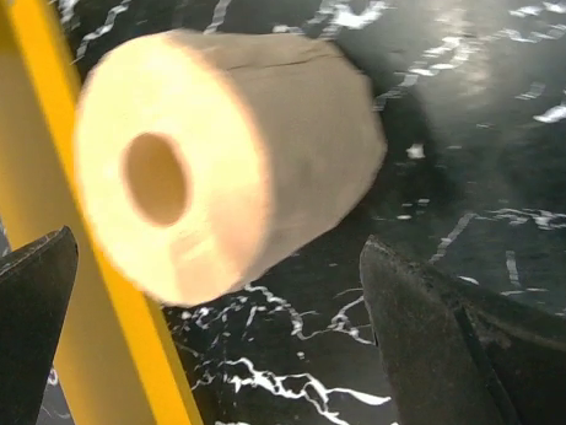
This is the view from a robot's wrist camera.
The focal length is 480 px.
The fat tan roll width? 3.8 inches
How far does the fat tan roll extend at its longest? 5.8 inches
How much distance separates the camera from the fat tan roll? 6.7 inches
